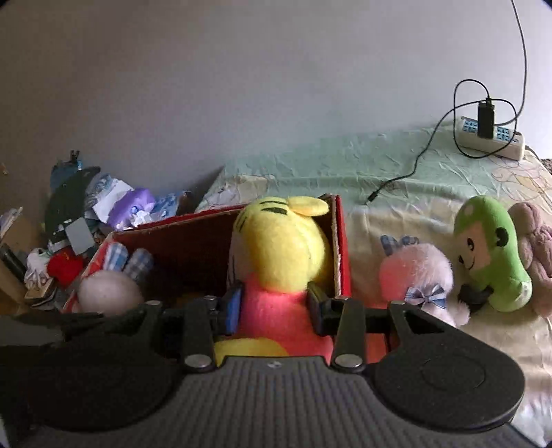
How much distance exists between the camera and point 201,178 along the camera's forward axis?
0.75m

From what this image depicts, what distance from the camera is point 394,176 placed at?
423mm

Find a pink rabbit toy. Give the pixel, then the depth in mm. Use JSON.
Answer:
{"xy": [417, 272], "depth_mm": 197}

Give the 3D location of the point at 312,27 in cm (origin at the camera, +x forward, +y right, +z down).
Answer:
(43.0, 7.7, -42.3)

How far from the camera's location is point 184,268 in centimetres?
30.6

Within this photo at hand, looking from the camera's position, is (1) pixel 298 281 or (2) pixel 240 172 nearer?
(1) pixel 298 281

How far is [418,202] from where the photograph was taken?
1.158ft

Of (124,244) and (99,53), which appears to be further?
(99,53)

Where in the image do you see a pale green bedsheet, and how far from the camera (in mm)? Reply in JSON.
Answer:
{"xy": [345, 162], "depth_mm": 509}

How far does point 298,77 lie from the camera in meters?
0.52

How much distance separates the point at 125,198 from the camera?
1.993 feet

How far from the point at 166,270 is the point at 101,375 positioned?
0.29 meters

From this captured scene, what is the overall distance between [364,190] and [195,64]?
0.49m

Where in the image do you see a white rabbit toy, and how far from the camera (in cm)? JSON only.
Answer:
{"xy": [109, 293], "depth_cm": 21.7}

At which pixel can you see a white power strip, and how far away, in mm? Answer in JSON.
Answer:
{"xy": [490, 138], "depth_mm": 358}

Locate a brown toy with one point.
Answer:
[533,241]

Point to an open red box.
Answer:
(342,248)

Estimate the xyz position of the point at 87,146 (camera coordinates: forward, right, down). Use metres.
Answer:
(0.719, -0.683, -0.279)

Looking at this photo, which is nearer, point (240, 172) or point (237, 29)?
point (237, 29)

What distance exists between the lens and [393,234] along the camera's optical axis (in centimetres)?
32.5

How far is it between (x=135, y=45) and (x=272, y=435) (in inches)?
30.59

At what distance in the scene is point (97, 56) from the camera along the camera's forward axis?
49.7cm
